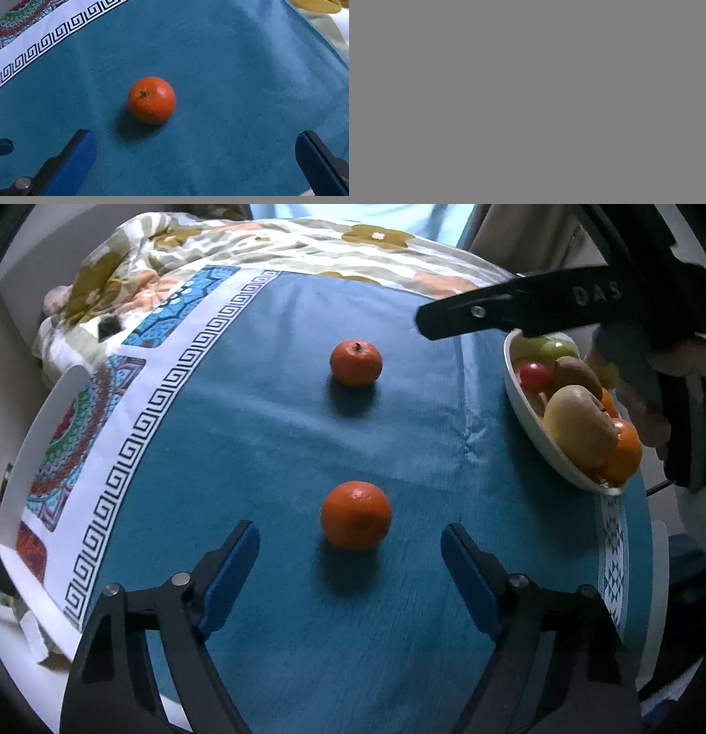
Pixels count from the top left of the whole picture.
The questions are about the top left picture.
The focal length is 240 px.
The width across the tangerine seen at (151, 100) works out to 3.7 cm.
